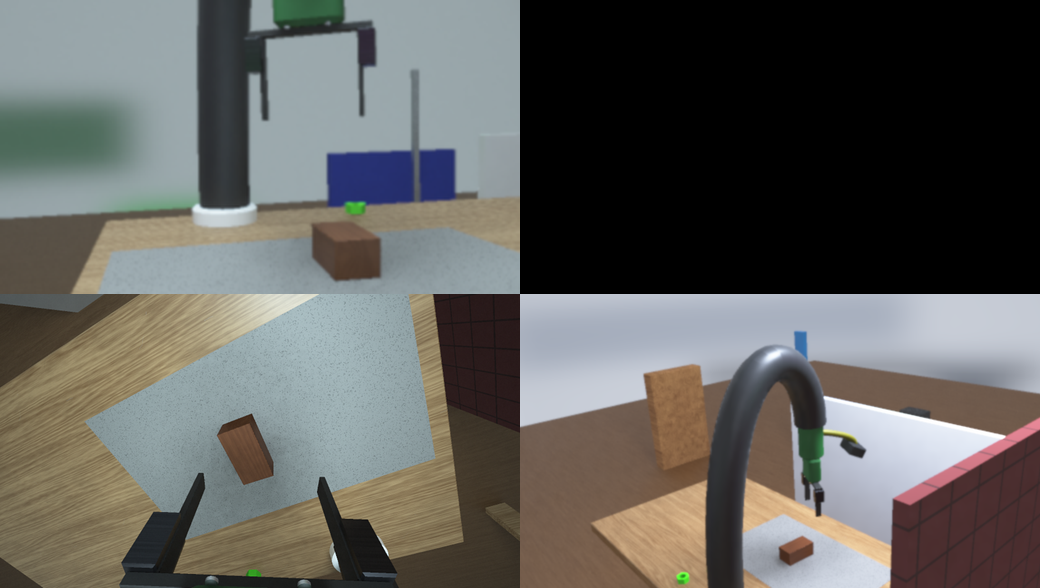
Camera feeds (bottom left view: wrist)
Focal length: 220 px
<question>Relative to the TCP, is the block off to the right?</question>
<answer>No</answer>
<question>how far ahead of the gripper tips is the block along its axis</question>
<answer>About 104mm</answer>
